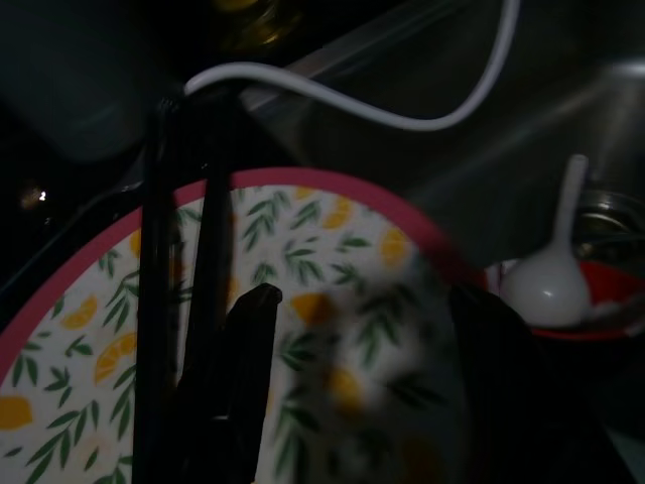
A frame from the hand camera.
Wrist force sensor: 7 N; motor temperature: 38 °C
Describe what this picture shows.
In a dimly lit scene, dark gripper jaws are in front of a round, pink-rimmed piece with an orange fruit and green leaf pattern, with a white spoon in a red bowl and a white cable nearby.

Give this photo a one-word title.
Dishes

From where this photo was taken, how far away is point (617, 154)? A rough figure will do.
18 inches

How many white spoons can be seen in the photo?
There is one white spoon.

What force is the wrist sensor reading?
The wrist force sensor reads 7 N.

